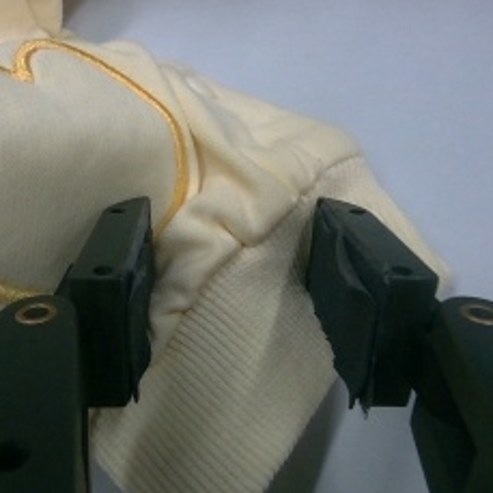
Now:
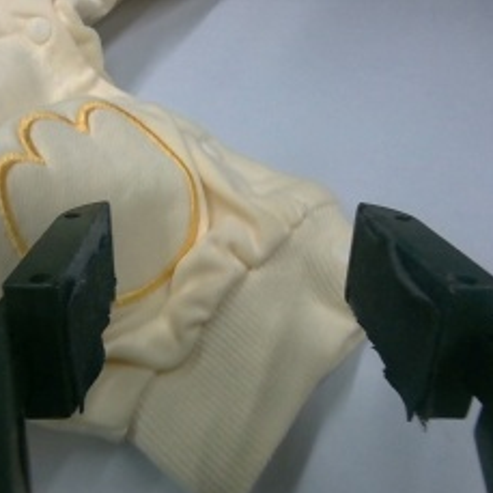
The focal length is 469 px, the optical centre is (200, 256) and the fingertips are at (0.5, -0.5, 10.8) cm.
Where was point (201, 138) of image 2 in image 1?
[186, 73]
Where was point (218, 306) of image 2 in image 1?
[202, 291]
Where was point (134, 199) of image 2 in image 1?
[103, 161]
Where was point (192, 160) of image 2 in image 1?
[176, 102]
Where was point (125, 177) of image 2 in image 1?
[89, 134]
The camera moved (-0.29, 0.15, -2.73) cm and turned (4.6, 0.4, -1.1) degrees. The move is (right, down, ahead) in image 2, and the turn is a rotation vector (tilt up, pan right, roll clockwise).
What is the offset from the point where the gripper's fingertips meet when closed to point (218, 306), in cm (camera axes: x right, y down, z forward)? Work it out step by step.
Match in image 1: (202, 291)
Lens distortion: small
With the camera's turn undone = (202, 291) rotated by (-4.6, -0.4, 1.1) degrees = (198, 329)
Shift in y = 329 - 306 = 23 px
Pixels from centre = 329 - 256 = 73 px
Depth = (focal length × move down - pixels from centre × move ahead) / shift = (469 × 0.15 - 73 × (-2.73)) / 23 = (70.35 - (-199.29)) / 23 = 269.64 / 23 = 11.7 cm
Right of the camera = (x - centre x) × depth / focal length = (218 - 200) × 11.7 / 469 = 0.4 cm
Down from the camera = (y - centre y) × depth / focal length = (306 - 256) × 11.7 / 469 = 1.2 cm
Offset = (right, down, depth) - fingertips = (0.4, 1.2, 11.7) - (0.5, -0.5, 10.8) = (-0.1, 1.7, 0.9) cm
Between the fingers? no
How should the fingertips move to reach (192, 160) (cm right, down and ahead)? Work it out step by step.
Match in image 1: (176, 102)
Lens distortion: small
With the camera's turn undone = (176, 102) rotated by (-4.6, -0.4, 1.1) degrees = (176, 142)
Shift in y = 142 - 160 = -18 px
Pixels from centre = 142 - 256 = -114 px
Depth = (focal length × move down - pixels from centre × move ahead) / shift = (469 × 0.15 - (-114) × (-2.73)) / (-18) = (70.35 - 311.22) / (-18) = -240.87 / (-18) = 13.4 cm
Right of the camera = (x - centre x) × depth / focal length = (192 - 200) × 13.4 / 469 = -0.2 cm
Down from the camera = (y - centre y) × depth / focal length = (160 - 256) × 13.4 / 469 = -2.7 cm
Offset = (right, down, depth) - fingertips = (-0.2, -2.7, 13.4) - (0.5, -0.5, 10.8) = (-0.7, -2.2, 2.6) cm
Between the fingers? no
